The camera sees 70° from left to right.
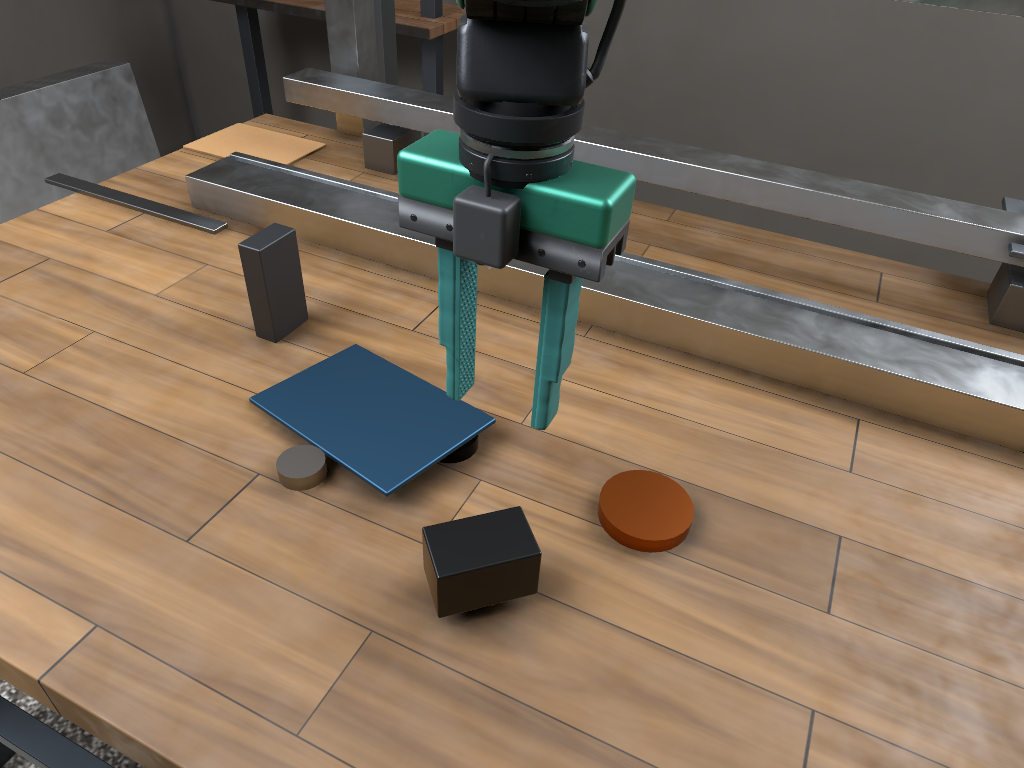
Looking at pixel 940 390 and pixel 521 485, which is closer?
pixel 521 485

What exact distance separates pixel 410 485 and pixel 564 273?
0.328 metres

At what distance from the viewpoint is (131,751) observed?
51.2 centimetres

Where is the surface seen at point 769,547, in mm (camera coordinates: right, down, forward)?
(225, 143, 643)

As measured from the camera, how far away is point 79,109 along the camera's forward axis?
6.861ft

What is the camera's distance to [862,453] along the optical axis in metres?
0.745

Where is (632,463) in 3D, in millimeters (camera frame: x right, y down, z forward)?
(117, 78, 717)

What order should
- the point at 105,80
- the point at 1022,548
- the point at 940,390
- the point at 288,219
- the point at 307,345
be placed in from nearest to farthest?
the point at 1022,548 < the point at 940,390 < the point at 307,345 < the point at 288,219 < the point at 105,80

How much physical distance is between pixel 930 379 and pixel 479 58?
62.4cm

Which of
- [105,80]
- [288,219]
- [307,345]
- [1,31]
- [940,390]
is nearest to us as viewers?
[940,390]

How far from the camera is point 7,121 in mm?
1926

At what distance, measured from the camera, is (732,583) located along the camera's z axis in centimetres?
61.1

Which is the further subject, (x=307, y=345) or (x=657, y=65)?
(x=657, y=65)

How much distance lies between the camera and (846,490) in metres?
0.702

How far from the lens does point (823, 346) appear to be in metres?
0.801

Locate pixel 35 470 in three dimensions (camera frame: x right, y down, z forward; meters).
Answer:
(-0.436, 0.079, 0.673)

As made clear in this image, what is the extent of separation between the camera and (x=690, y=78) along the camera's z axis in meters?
2.252

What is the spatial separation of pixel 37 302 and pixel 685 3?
1940 millimetres

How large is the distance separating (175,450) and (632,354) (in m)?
0.498

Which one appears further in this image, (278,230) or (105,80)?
(105,80)

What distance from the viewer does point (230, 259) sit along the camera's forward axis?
98.8 cm

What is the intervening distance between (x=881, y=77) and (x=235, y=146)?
1736 mm

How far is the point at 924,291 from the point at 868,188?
0.165 meters
